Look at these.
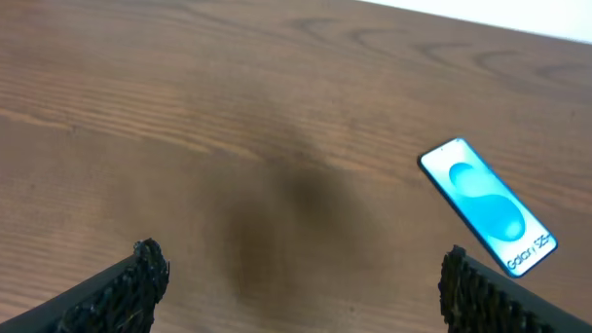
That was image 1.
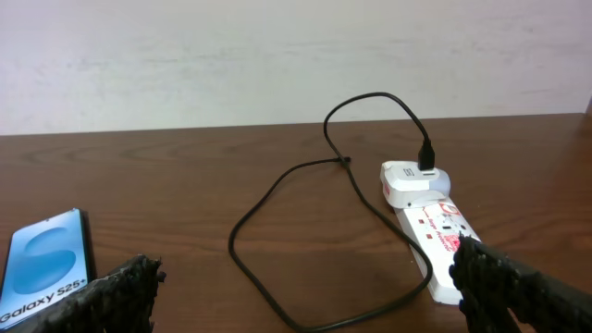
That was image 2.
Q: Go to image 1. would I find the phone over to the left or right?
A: Right
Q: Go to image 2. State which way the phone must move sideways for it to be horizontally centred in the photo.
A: Right
